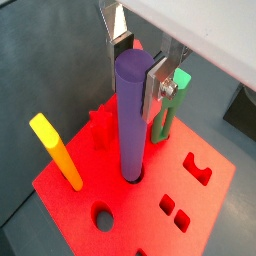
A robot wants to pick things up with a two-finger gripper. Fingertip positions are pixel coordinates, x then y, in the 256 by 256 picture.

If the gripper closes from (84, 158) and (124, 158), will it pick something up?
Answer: No

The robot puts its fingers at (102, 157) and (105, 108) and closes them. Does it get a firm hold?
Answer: Yes

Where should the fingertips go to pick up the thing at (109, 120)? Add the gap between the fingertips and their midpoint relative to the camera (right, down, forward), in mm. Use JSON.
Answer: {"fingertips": [[85, 137], [120, 126]], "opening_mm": 57, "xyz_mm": [-35, 3, 254]}

